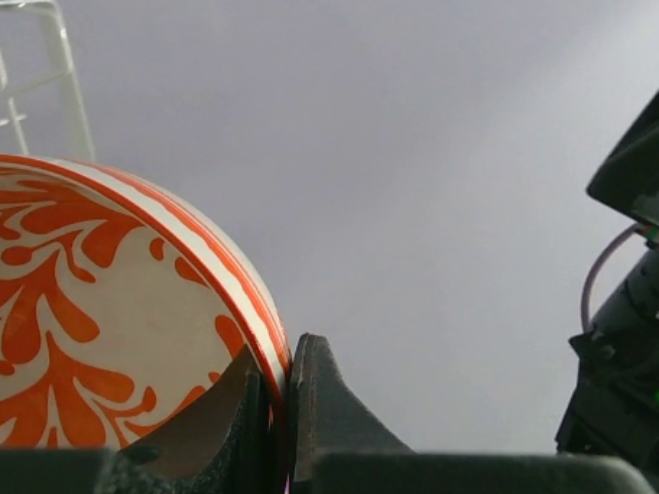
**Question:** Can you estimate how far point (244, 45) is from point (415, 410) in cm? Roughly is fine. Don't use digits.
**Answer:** Forty-five centimetres

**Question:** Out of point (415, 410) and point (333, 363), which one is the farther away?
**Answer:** Point (415, 410)

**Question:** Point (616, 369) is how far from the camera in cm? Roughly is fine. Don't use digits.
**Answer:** Thirty-four centimetres

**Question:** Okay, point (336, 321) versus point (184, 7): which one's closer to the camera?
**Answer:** Point (184, 7)

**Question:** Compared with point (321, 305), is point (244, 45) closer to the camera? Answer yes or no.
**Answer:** Yes

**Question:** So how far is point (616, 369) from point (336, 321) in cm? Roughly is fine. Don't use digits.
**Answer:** Thirty centimetres

